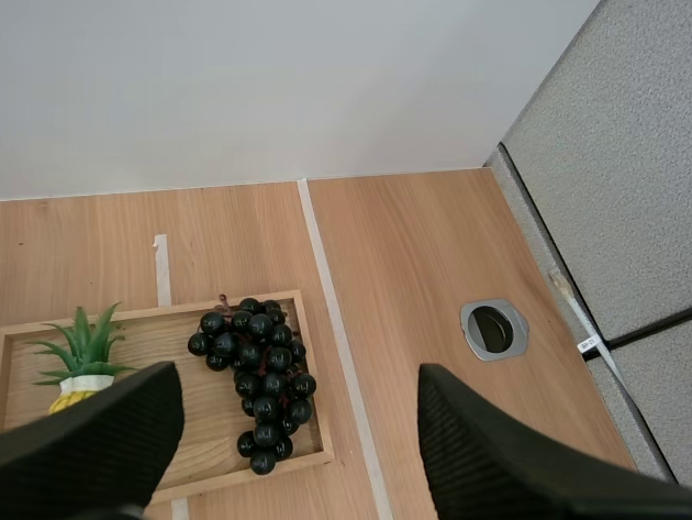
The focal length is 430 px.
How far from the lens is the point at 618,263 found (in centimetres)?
42.3

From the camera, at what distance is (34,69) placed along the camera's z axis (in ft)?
1.06

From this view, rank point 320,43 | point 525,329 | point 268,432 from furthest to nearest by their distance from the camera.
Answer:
1. point 525,329
2. point 320,43
3. point 268,432

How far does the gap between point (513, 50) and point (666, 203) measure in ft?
0.66

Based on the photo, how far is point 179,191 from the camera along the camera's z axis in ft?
1.57

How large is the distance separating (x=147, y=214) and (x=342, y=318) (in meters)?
0.24

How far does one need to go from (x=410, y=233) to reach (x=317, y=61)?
223 mm

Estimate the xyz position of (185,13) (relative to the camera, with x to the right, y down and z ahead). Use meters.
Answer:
(-0.118, -0.181, 0.312)

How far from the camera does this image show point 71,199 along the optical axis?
44.8cm

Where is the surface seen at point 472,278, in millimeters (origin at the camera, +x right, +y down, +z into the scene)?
(149, 22, 501)

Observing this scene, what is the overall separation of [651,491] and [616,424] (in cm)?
48.7

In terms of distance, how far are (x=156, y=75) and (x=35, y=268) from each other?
223mm

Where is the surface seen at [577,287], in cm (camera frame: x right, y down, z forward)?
(26.6, 3.2, 48.6)

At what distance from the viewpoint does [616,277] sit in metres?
0.43

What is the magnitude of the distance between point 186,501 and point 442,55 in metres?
0.45

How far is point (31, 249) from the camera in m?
0.42

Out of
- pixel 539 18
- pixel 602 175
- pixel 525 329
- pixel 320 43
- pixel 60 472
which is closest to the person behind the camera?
pixel 60 472

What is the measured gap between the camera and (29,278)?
1.318 ft

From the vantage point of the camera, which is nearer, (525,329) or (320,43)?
(320,43)

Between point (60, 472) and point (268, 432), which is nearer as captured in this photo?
point (60, 472)

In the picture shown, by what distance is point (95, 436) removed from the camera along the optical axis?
7.7 centimetres

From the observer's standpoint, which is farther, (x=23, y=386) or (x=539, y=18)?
(x=539, y=18)

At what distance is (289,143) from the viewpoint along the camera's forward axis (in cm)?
46.0
